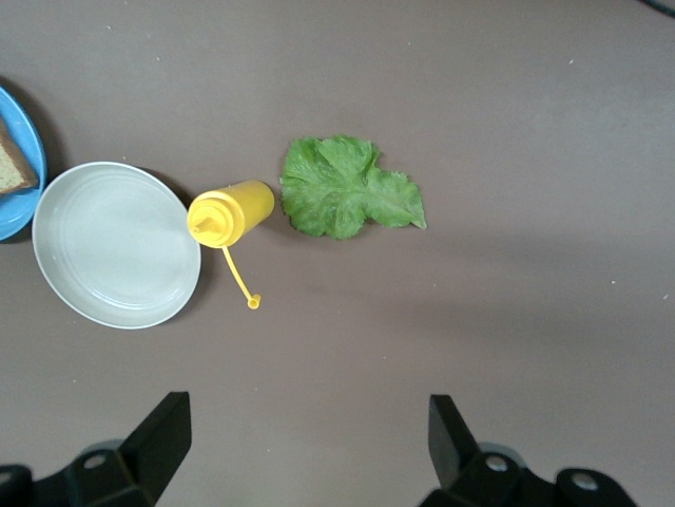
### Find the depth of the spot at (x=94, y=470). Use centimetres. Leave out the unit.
10.1

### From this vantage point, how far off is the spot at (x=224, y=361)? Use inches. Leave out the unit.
20.6

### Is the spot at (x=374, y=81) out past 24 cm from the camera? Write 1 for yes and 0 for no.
1

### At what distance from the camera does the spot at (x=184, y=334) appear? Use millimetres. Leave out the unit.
517

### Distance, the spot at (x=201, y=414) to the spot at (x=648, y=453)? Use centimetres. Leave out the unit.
58.4

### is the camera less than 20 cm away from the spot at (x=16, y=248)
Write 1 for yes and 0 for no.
0

